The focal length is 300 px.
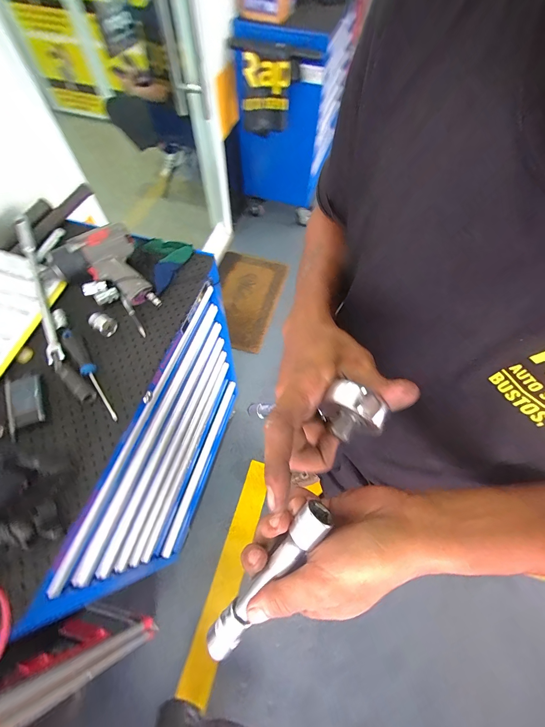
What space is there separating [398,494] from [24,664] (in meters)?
0.743

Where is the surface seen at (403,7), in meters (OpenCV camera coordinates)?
(0.082, -0.223, 0.187)

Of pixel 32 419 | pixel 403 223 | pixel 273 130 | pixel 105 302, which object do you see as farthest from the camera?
pixel 273 130

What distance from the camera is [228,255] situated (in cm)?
205.8

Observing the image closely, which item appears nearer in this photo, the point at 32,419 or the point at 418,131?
the point at 418,131

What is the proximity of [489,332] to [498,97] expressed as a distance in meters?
0.129

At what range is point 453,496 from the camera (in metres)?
0.236

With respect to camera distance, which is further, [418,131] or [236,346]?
[236,346]

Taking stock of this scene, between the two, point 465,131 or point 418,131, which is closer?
point 465,131

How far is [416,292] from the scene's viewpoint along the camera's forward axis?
0.232 meters

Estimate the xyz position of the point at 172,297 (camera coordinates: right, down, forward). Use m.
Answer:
(-0.203, -0.134, 0.604)

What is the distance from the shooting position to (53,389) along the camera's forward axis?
49.2 centimetres

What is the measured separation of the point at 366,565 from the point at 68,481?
43.6 centimetres

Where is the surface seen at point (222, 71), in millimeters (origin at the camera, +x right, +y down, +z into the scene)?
(-223, -1309, 1336)

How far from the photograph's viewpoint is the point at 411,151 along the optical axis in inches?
8.34

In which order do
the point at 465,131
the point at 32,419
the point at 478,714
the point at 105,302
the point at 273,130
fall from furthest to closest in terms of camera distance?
the point at 273,130
the point at 478,714
the point at 105,302
the point at 32,419
the point at 465,131

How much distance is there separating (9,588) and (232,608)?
332mm

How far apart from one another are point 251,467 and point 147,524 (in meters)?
0.652

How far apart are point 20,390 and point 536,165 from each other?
64.3cm

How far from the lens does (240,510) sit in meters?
1.261

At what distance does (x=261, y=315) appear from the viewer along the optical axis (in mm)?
1736

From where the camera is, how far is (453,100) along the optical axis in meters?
0.178

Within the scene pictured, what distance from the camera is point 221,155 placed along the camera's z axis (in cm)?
163.0
